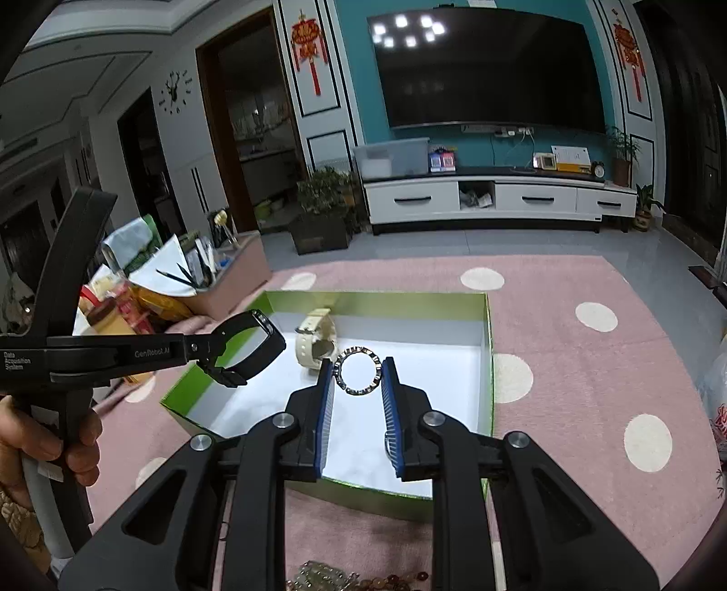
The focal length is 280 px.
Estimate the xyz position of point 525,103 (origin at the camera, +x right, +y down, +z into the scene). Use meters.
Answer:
(1.136, -1.312, 1.318)

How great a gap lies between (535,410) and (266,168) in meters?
3.58

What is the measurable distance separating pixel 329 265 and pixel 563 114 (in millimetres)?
2043

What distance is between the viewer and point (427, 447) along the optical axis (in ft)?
0.23

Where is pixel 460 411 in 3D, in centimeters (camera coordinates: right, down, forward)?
(9.5, 10.8, 23.4)

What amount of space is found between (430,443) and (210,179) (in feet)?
9.60

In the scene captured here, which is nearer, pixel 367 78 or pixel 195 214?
pixel 367 78

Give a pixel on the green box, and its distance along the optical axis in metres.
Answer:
(489, 364), 0.194 metres

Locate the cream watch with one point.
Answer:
[316, 341]

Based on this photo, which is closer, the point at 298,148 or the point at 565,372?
the point at 565,372

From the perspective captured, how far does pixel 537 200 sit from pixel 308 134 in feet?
5.61

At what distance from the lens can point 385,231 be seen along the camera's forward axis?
1902 mm

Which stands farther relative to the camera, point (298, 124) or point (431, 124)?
point (298, 124)

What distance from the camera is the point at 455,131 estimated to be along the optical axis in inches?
64.37

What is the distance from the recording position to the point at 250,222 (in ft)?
8.87

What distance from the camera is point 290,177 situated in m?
3.60

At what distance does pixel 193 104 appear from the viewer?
1.85 m

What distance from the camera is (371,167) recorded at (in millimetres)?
1666

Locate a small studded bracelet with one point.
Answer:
[359, 372]

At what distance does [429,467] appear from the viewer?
0.07m
